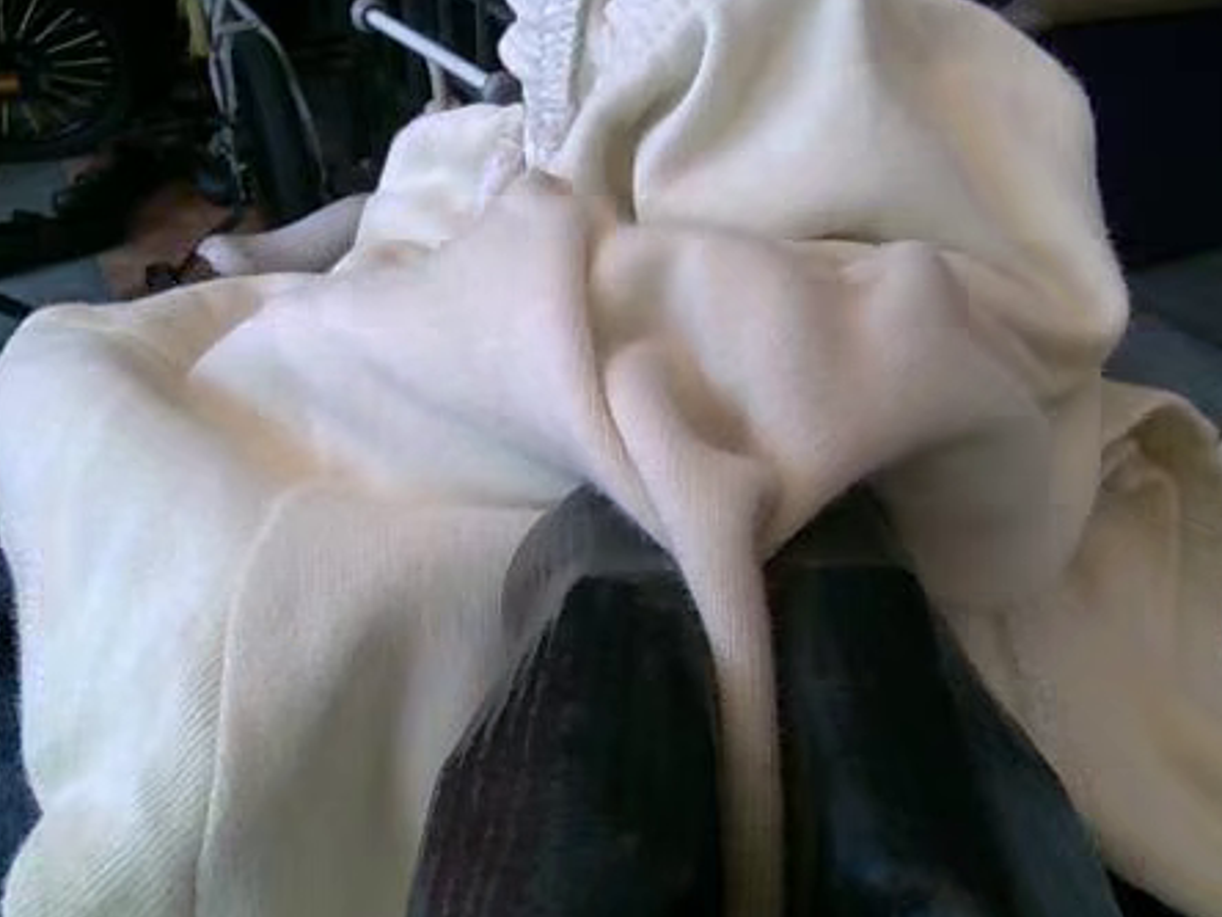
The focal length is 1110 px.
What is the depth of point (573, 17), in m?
0.139
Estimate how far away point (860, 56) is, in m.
0.117
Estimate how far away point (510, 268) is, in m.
0.096
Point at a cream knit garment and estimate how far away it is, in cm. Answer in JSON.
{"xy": [777, 254], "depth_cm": 9.5}
